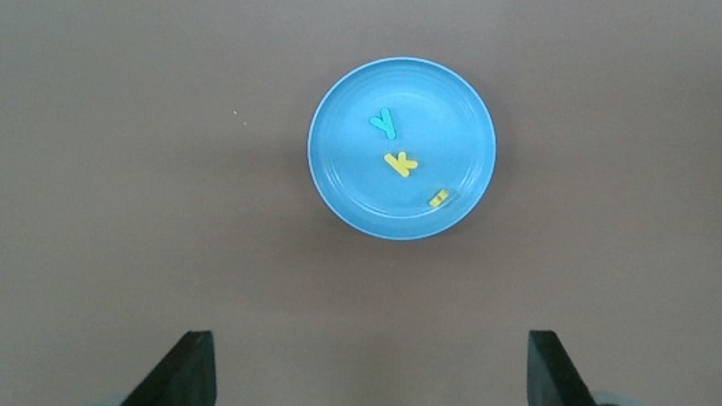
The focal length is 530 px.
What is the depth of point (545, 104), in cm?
58.1
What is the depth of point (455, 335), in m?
0.632
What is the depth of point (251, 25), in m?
0.552
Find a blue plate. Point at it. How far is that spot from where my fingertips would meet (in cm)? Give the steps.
Where the fingertips would meet: at (373, 342), depth: about 16.4 cm
Blue plate: at (400, 141), depth: about 57.8 cm
Forward = object depth - fingertip depth = 57.8 - 16.4 = 41.4 cm
Right of the fingertips: about 0.4 cm
Down from the fingertips: about -6.2 cm
Distance = sqrt(forward^2 + right^2 + down^2) = sqrt(41.4^2 + 0.4^2 + (-6.2)^2) = 41.9 cm
